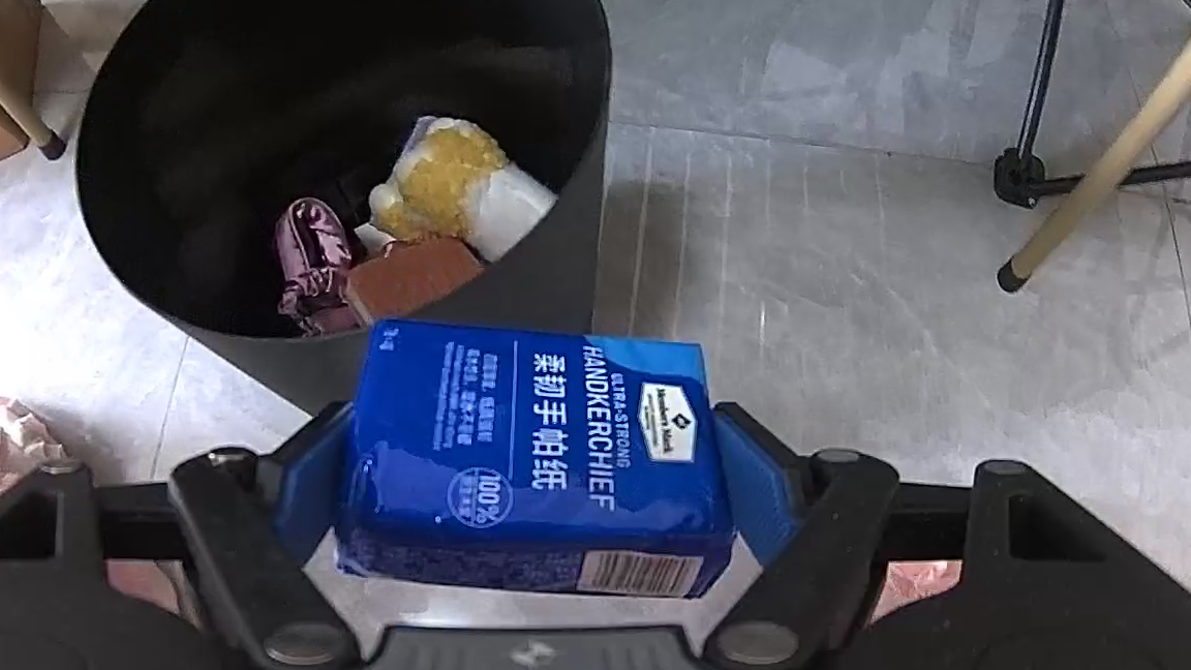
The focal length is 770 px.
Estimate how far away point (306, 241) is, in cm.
45.0
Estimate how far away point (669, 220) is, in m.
0.555
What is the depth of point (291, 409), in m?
0.507
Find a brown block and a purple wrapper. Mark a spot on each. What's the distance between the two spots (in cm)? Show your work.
Brown block: at (414, 277), depth ≈ 41.2 cm
Purple wrapper: at (310, 255), depth ≈ 44.9 cm
Offset in the image plane ≈ 7.1 cm
Depth offset = 44.9 - 41.2 = 3.7 cm
Distance = √(offset in the image plane² + depth offset²) = √(7.1² + 3.7²) = 8.0 cm
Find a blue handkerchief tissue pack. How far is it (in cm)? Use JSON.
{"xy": [533, 452], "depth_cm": 11.6}
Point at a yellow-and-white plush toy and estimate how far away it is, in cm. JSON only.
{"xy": [446, 182], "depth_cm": 42.6}
